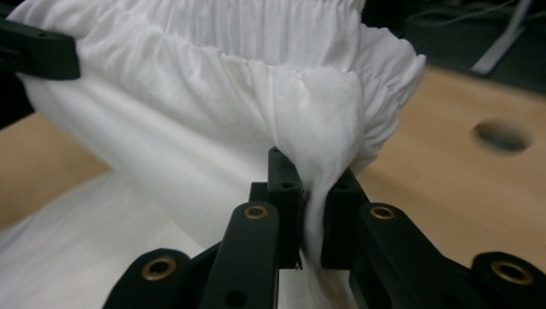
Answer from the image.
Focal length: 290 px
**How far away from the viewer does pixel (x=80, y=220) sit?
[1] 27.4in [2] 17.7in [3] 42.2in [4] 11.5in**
[4] 11.5in

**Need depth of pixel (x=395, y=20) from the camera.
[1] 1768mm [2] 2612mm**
[1] 1768mm

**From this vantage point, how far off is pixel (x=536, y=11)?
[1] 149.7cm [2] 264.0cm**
[1] 149.7cm

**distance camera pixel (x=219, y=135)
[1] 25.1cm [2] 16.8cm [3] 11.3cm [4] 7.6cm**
[3] 11.3cm

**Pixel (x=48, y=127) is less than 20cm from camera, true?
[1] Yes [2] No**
[2] No

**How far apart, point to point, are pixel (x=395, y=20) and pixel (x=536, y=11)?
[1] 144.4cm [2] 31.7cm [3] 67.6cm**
[3] 67.6cm

